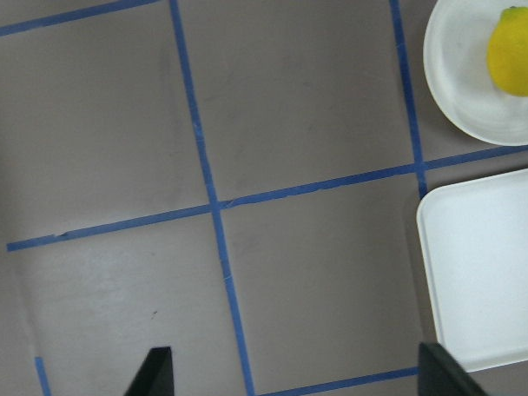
Aligning the claw with the lemon at (515, 52) in the gripper's own frame takes 0.229 metres to the right and 0.181 metres up.
The gripper's remaining advance to be level with the lemon at (515, 52) is 0.247 metres.
